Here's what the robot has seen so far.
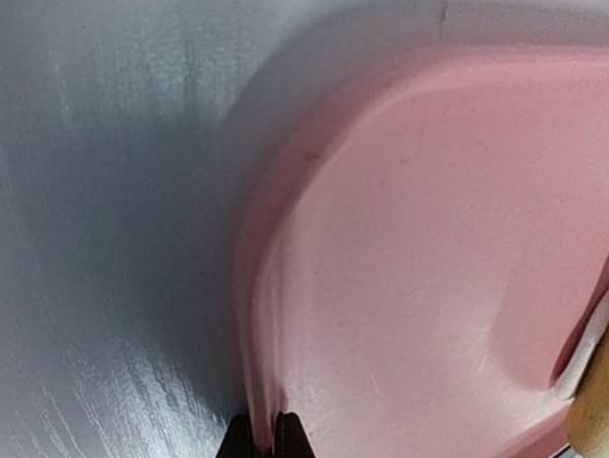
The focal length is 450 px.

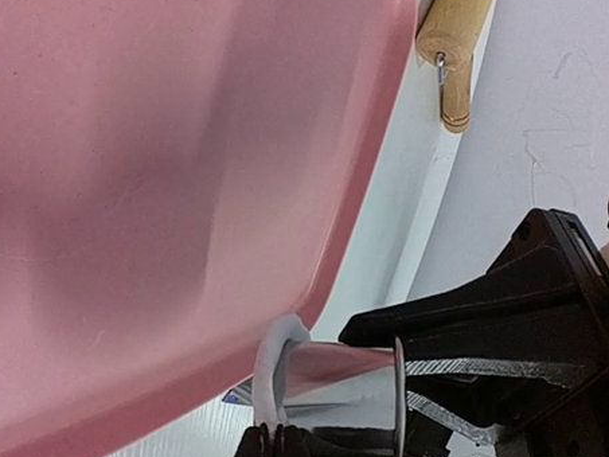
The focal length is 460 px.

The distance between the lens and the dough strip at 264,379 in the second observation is 0.10 m.
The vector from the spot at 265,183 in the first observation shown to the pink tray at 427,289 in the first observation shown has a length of 0.05 m.
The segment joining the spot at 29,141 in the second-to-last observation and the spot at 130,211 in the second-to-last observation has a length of 0.02 m.
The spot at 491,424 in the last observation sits 0.14 m from the camera.
